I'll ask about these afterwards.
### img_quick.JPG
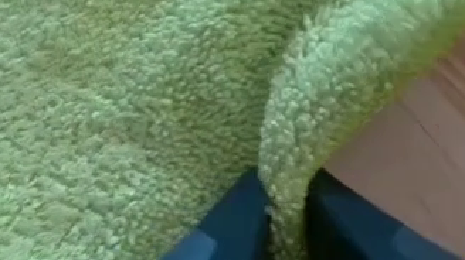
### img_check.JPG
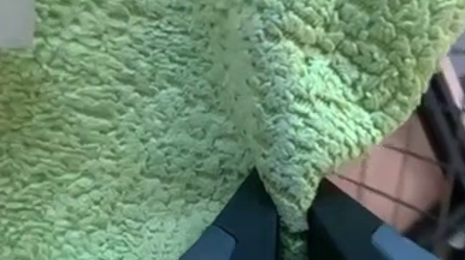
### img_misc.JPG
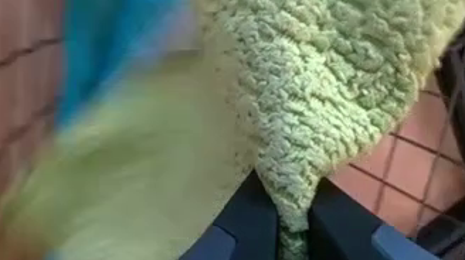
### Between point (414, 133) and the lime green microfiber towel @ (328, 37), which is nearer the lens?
Of the lime green microfiber towel @ (328, 37) and point (414, 133), the lower depth value goes to the lime green microfiber towel @ (328, 37).

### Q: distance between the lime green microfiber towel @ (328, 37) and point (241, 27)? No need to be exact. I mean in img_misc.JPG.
Measured in 3D, the distance from the lime green microfiber towel @ (328, 37) to point (241, 27) is 0.02 metres.

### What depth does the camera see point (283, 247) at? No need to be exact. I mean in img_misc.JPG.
From the look of it, point (283, 247) is 0.08 metres from the camera.

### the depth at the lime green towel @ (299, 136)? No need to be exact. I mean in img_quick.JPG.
Looking through the camera, the lime green towel @ (299, 136) is about 0.10 metres away.

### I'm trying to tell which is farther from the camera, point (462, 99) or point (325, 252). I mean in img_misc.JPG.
Of point (462, 99) and point (325, 252), the camera is farther from point (462, 99).

